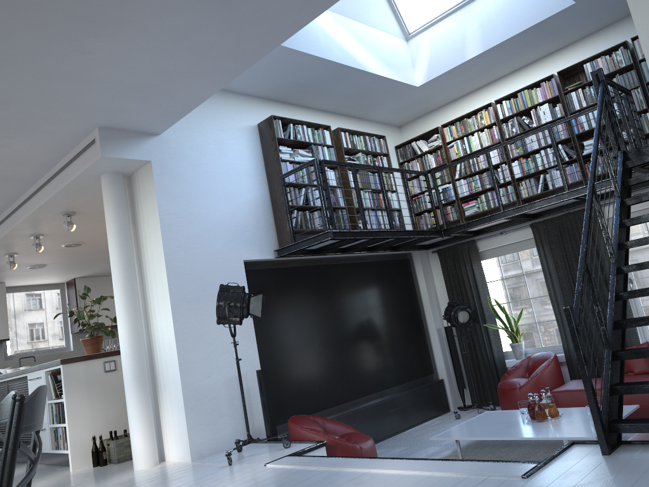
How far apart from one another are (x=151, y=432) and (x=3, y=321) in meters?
6.73

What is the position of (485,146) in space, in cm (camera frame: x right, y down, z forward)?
(227, -104, 791)

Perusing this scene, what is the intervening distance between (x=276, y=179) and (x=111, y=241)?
202cm

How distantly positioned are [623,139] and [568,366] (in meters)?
3.49

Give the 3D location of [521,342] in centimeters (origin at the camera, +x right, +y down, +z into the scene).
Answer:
(278, 171, 793)

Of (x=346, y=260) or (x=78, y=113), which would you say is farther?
(x=346, y=260)

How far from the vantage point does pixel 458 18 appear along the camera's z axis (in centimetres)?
737

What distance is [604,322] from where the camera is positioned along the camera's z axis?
11.8 feet

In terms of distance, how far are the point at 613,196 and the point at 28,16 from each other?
6.47 metres

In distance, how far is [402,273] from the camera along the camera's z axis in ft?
27.9

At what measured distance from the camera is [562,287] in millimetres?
7304

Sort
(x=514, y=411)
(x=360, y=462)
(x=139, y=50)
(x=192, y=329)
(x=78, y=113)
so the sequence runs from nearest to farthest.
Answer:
1. (x=360, y=462)
2. (x=139, y=50)
3. (x=78, y=113)
4. (x=192, y=329)
5. (x=514, y=411)

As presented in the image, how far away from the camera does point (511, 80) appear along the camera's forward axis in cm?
795

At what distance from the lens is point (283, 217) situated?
669 cm

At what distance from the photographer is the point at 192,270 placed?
584 centimetres

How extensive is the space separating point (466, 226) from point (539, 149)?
1409mm

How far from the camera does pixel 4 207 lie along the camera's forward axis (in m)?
7.40

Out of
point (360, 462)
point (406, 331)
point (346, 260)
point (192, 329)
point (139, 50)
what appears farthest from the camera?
point (406, 331)

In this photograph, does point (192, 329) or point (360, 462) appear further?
point (192, 329)

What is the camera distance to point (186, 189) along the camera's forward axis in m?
6.05

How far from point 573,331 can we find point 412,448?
3804mm

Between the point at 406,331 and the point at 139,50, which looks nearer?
the point at 139,50

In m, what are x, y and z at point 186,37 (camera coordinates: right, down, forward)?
(-1.05, -1.40, 4.27)
